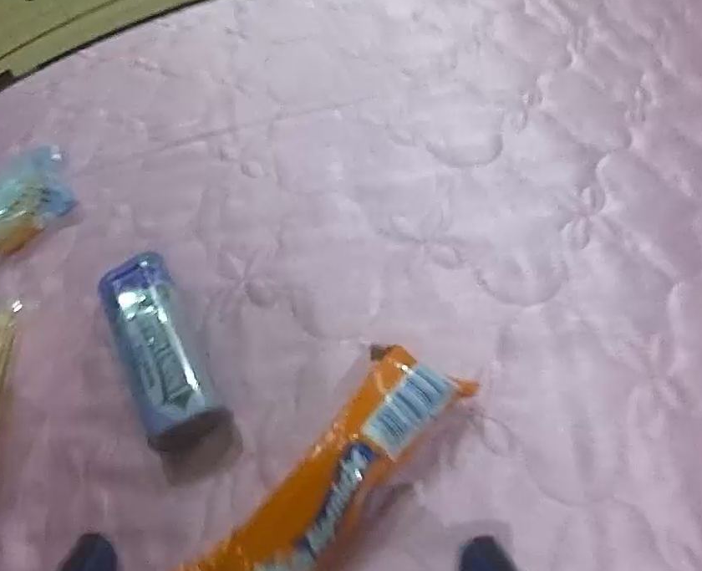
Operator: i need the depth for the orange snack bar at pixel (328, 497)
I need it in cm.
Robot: About 13.5 centimetres.
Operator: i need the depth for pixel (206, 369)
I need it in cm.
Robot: About 16.7 centimetres.
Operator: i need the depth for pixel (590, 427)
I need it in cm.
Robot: About 15.4 centimetres.
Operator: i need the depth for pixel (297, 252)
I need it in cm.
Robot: About 20.7 centimetres.
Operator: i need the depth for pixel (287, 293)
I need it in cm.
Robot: About 19.7 centimetres.
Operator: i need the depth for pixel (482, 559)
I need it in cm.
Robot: About 9.7 centimetres.
